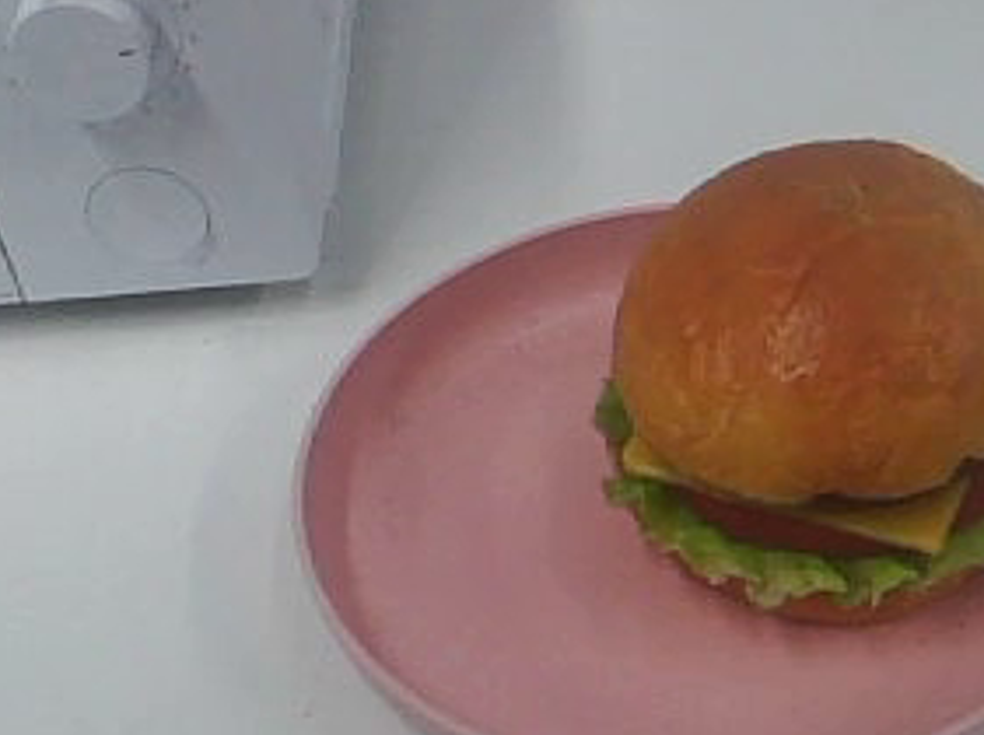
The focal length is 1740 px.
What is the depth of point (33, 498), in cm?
50.7
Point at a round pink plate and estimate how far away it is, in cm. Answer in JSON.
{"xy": [495, 596], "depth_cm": 45.6}
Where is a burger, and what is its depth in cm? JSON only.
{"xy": [828, 421], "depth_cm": 38.0}
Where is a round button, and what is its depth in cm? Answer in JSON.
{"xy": [145, 211], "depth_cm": 51.4}
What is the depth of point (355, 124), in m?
0.616
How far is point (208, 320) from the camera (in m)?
0.552
